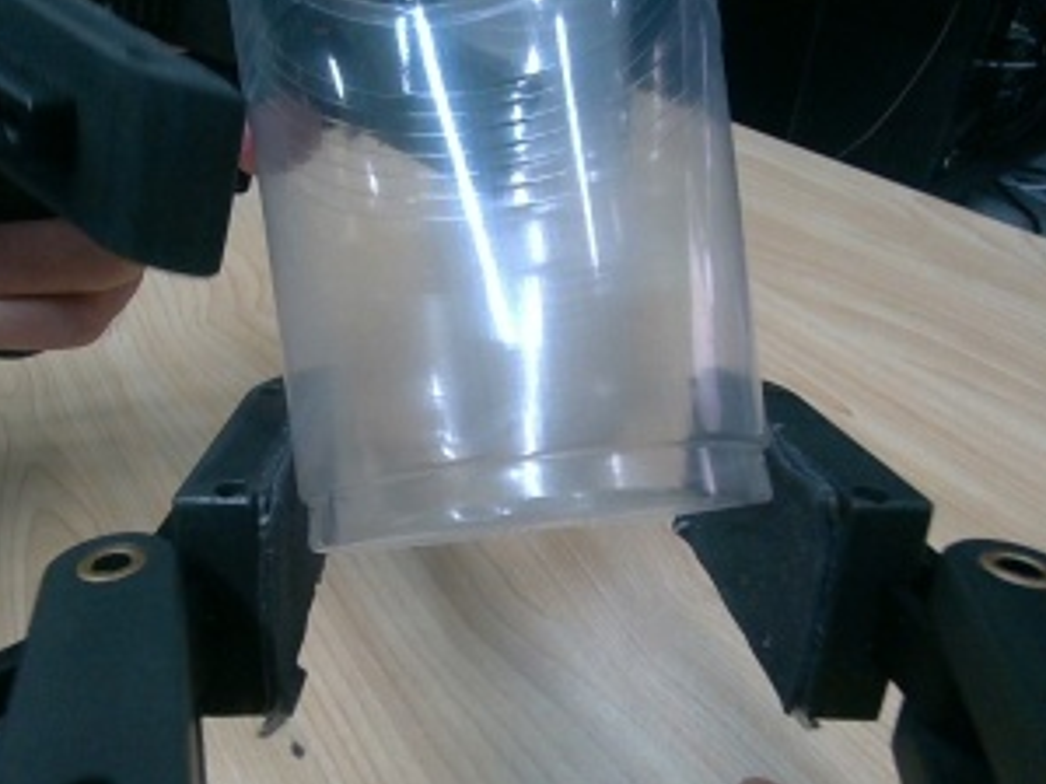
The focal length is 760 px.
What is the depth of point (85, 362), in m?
0.355
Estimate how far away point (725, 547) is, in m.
0.097
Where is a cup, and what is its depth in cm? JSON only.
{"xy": [484, 110], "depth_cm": 7.3}
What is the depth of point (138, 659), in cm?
5.9
